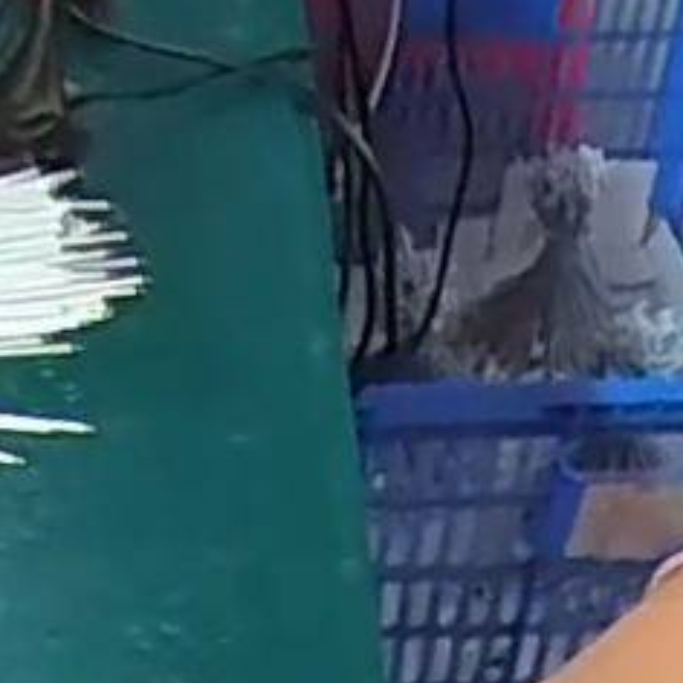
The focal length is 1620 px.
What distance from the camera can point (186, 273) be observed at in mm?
495

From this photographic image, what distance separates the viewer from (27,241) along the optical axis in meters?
0.501

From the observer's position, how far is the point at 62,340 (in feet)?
1.558

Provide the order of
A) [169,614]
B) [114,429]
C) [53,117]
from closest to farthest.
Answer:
[169,614] → [114,429] → [53,117]

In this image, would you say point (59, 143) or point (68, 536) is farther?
point (59, 143)

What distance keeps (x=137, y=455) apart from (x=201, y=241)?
0.095 m

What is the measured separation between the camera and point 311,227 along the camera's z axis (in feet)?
1.692

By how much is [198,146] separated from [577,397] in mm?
408

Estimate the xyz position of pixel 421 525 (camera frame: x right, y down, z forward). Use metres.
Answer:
(0.047, 0.109, 0.966)

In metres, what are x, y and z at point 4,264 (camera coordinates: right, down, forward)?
(-0.102, -0.023, 0.490)

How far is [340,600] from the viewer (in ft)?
1.333

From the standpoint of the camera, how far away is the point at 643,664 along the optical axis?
0.296 metres

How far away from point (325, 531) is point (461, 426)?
498mm

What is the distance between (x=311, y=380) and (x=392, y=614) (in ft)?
1.923

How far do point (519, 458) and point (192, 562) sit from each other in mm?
542

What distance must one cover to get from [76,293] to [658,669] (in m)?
0.248

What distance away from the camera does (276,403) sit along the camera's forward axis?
0.454 metres

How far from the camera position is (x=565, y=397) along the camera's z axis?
2.962 ft

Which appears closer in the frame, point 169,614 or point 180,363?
point 169,614

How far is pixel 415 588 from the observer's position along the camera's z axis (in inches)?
39.70

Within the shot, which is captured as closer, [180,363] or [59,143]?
[180,363]

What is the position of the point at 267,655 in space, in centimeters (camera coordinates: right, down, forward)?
(-1.8, 7.6, 39.1)

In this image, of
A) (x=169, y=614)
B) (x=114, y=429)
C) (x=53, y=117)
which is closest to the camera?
(x=169, y=614)
